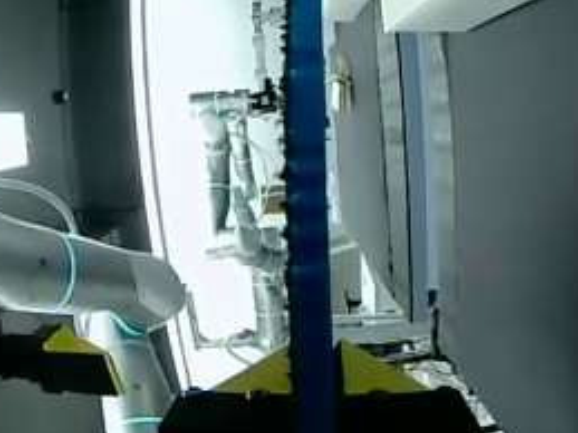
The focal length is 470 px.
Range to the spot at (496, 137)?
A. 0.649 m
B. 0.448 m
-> A
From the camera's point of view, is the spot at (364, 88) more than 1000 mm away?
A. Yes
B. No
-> A
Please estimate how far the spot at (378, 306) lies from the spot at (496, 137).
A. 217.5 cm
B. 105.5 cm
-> A
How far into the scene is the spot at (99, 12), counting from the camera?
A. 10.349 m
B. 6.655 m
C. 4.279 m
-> C
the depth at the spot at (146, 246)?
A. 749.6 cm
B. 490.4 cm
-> B
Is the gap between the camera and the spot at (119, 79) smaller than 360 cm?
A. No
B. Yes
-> A
